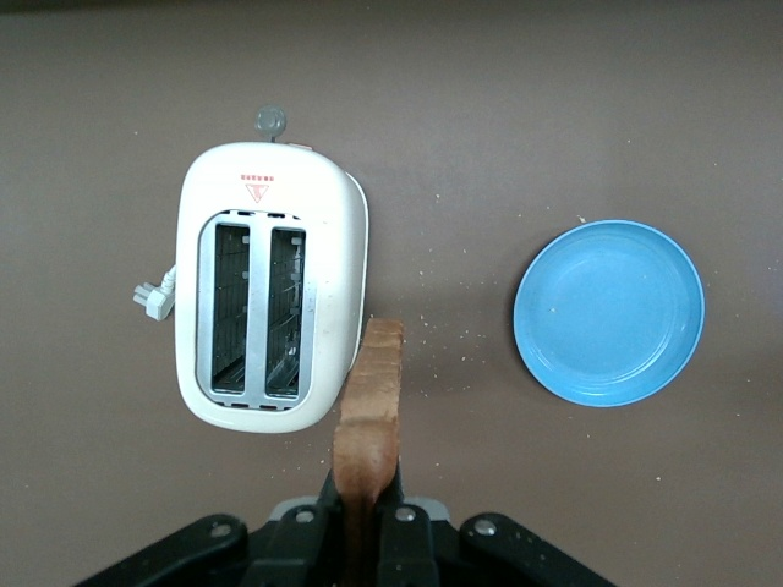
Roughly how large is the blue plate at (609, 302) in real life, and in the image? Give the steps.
True span ≈ 19.8 cm
Edge pixels: (514, 313), (704, 313)
Span in pixels = 704 − 514 = 190 px
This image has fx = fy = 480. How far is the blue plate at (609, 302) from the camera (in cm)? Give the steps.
Distance from the camera = focal length × true span ÷ span in pixels = 480 × 19.8 ÷ 190 = 50.0 cm
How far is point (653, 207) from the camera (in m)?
0.500
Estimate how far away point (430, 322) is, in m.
0.517
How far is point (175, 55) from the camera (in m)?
0.478
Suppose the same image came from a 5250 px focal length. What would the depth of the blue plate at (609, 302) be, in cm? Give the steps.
Distance from the camera = focal length × true span ÷ span in pixels = 5250 × 19.8 ÷ 190 = 547.1 cm
